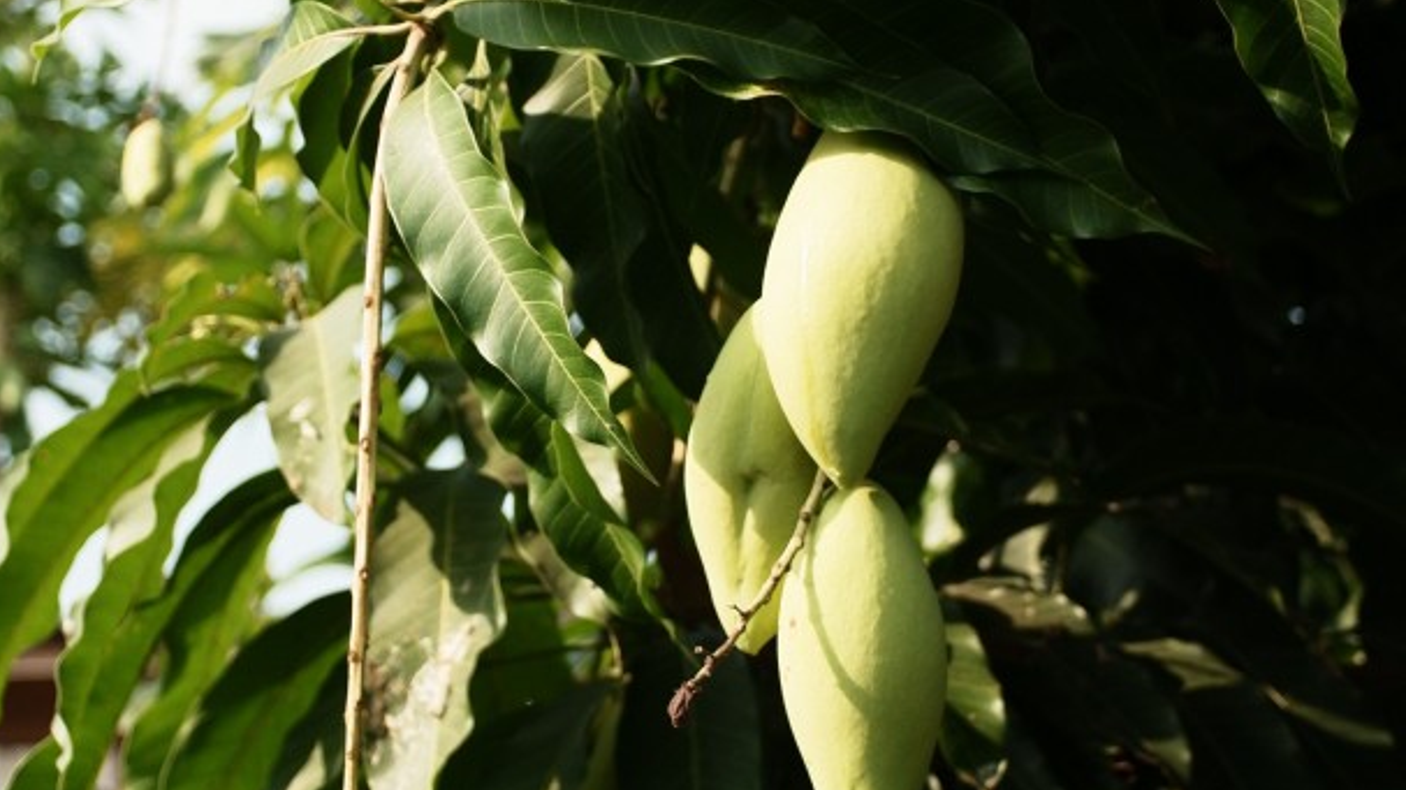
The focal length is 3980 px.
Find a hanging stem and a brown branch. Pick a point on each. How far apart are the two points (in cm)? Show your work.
Hanging stem: pixel (362, 610), depth ~ 103.3 cm
Brown branch: pixel (751, 605), depth ~ 110.4 cm
Gap in the image plane ~ 10.4 cm
Depth gap = 110.4 - 103.3 = 7.1 cm
Straight-line distance = sqrt(gap in the image plane**2 + depth gap**2) = sqrt(10.4**2 + 7.1**2) = 12.6 cm
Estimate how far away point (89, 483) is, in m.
1.664
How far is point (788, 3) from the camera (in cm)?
114.8
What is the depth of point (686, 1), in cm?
114.1
